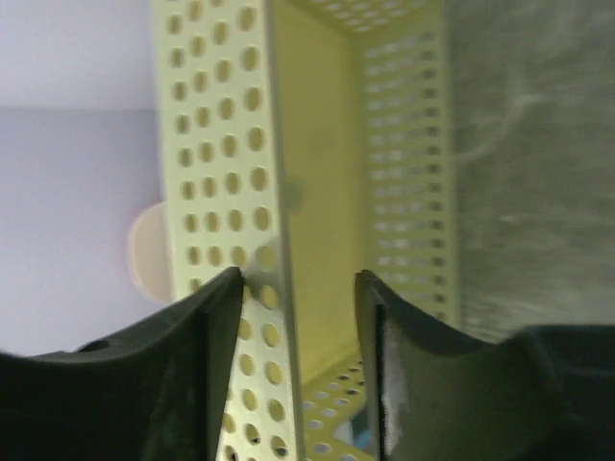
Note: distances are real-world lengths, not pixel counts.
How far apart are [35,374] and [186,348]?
0.04 meters

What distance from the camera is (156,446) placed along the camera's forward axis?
0.07 m

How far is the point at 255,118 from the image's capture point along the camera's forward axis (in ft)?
0.43

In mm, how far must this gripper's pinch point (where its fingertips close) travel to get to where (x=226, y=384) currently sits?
55

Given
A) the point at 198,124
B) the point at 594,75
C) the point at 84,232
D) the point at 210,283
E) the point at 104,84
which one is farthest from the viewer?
the point at 84,232

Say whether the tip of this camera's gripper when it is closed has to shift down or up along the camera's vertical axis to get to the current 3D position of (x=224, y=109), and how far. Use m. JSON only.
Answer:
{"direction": "up", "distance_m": 0.061}

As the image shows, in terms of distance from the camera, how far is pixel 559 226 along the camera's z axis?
0.22 metres

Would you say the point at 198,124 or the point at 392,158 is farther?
the point at 392,158

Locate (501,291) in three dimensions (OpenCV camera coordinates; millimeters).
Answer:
(131, 45, 263)

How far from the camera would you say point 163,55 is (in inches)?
5.83

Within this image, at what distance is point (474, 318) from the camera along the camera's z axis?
0.29 metres

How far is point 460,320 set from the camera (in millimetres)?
296

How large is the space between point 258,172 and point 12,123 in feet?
3.21

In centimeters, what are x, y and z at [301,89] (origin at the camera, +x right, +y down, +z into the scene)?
(-0.8, -7.9, 21.6)

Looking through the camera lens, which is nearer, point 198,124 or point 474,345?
point 474,345

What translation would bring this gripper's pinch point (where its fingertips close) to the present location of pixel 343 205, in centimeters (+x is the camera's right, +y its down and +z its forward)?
(2.2, -3.2, 10.2)

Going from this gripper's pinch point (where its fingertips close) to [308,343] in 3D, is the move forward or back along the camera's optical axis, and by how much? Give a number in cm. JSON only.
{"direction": "forward", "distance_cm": 6.7}

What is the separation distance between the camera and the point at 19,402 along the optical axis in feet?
0.12

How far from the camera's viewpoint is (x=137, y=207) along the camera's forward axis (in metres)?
0.94

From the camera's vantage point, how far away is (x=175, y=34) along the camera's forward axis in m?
0.15

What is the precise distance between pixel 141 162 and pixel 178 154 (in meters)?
0.89

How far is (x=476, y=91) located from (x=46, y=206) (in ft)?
3.08

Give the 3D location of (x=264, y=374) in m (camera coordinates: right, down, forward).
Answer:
(-0.018, 0.053, 0.138)

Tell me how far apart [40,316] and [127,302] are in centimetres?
18.0

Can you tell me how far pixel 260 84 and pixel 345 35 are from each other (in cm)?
14.4

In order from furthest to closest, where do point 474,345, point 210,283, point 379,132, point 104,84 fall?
point 104,84 > point 379,132 > point 210,283 > point 474,345

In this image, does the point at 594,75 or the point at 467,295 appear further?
the point at 467,295
